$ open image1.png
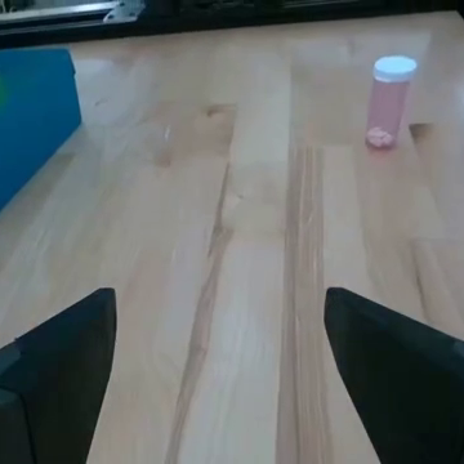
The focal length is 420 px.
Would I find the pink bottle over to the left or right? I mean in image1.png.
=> Right.
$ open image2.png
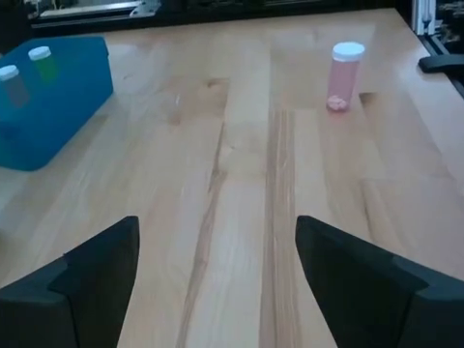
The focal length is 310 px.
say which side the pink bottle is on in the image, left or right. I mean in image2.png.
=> Right.
